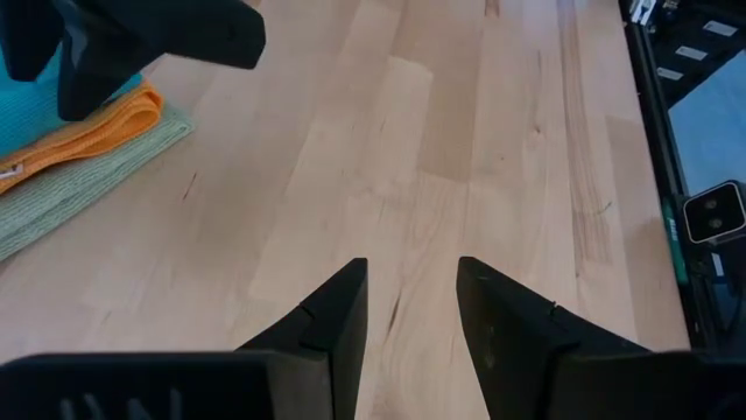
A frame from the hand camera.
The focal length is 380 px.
What left/right and up/down correction puts the orange towel near (128, 117) dead ahead of the jaws? Report lengths in centimetres. Say it as you would aloud.

Eighteen centimetres to the left; three centimetres up

by how far is the teal microfiber towel near (29, 118) above or below the gripper axis in the wrist cam image
Report lengths in centimetres. Say it as you would aloud.

Three centimetres up

Left or right of the gripper: the teal microfiber towel near (29, 118)?

Left

How much more must the gripper move forward for its fingers to be level with the teal microfiber towel near (29, 118)? Report lengths in centimetres. Say it as you would aloud.

Thirteen centimetres

